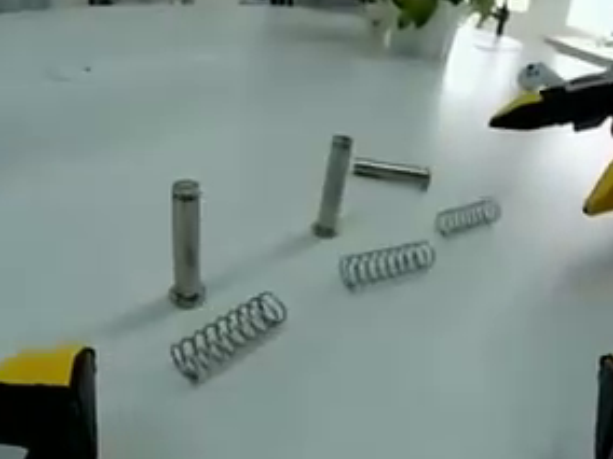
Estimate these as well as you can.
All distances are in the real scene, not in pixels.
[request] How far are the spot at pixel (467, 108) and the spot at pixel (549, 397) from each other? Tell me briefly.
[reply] Approximately 47.4 centimetres.
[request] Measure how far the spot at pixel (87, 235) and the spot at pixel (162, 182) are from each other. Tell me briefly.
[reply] About 7.7 centimetres.
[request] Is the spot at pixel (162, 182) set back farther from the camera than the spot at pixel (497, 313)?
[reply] yes
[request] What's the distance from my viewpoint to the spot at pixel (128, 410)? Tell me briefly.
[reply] Depth: 15.1 centimetres.
